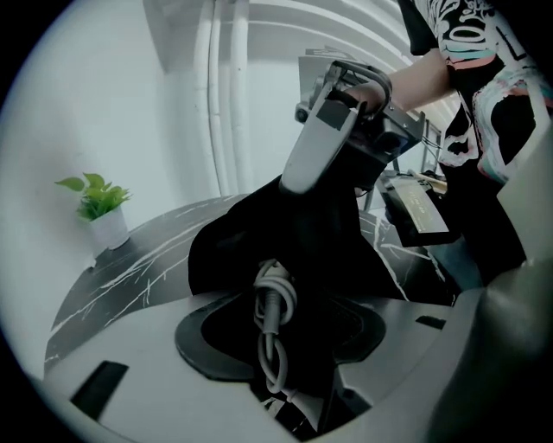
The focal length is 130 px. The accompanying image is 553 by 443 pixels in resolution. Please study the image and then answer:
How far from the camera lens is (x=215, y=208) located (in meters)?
0.400

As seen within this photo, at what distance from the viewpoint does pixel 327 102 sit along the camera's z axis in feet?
0.225

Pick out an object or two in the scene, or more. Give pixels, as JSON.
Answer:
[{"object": "coiled pale grey cord", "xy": [275, 298]}, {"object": "bag", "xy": [328, 243]}]

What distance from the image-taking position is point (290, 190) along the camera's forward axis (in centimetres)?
8.3

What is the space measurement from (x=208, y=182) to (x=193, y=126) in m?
0.310

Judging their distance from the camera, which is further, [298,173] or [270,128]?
[270,128]

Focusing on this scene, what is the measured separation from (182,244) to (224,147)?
0.563 metres

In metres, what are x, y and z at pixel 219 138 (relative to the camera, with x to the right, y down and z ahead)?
(-0.299, -0.410, 0.561)

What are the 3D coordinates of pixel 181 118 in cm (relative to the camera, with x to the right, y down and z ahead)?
(-56.9, -59.3, 54.0)

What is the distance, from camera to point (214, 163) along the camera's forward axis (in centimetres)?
60.8

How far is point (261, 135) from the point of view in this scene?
770 millimetres

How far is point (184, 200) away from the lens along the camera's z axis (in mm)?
781

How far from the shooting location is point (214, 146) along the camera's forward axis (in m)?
0.569

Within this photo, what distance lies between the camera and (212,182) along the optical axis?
633 mm

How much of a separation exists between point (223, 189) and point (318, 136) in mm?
707

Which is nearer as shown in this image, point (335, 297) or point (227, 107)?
point (335, 297)

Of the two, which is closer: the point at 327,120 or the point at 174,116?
the point at 327,120

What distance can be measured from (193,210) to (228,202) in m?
0.124
